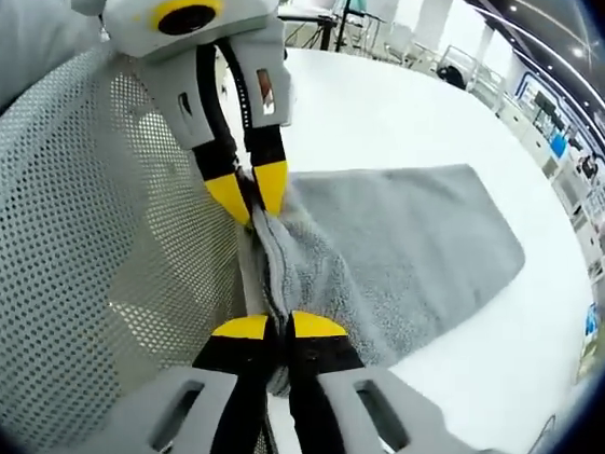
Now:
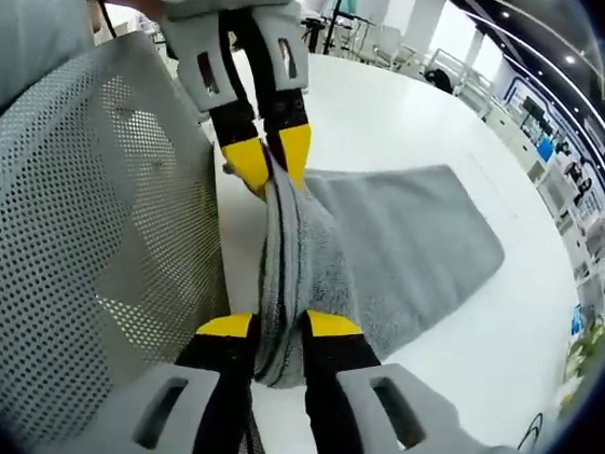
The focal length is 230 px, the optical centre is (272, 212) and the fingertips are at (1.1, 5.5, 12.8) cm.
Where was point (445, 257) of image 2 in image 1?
[463, 257]
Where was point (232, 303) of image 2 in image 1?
[248, 304]
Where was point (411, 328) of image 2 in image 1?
[428, 329]
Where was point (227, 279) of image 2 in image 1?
[243, 281]
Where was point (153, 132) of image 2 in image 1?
[164, 134]
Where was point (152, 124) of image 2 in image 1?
[162, 127]
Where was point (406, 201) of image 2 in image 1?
[425, 199]
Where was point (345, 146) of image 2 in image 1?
[361, 143]
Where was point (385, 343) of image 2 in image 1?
[402, 344]
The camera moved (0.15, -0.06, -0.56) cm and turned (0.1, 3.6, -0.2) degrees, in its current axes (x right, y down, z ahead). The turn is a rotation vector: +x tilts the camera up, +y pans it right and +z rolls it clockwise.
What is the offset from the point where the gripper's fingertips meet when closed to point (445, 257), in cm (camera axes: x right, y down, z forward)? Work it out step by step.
Same point in image 1: (463, 257)
Lens distortion: too large to triangulate
Depth by eye ≈ 20.7 cm
Right of the camera ≈ 20.0 cm
Down from the camera ≈ 5.1 cm
From the fingertips = (right, down, depth) - fingertips = (20.0, 5.1, 20.7) - (1.1, 5.5, 12.8) = (18.9, -0.4, 7.9) cm
Between the fingers? no
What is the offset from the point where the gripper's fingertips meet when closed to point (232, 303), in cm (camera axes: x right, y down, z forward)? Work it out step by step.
Same point in image 1: (248, 304)
Lens distortion: small
Corrected for the turn = (248, 304) rotated by (-0.1, -3.6, 0.2) degrees = (233, 305)
Disparity in y = 305 - 303 = 2 px, too small to triangulate
Depth by eye ≈ 16.3 cm
Right of the camera ≈ -3.1 cm
Down from the camera ≈ 6.9 cm
From the fingertips = (right, down, depth) - fingertips = (-3.1, 6.9, 16.3) - (1.1, 5.5, 12.8) = (-4.2, 1.4, 3.5) cm
Between the fingers? no
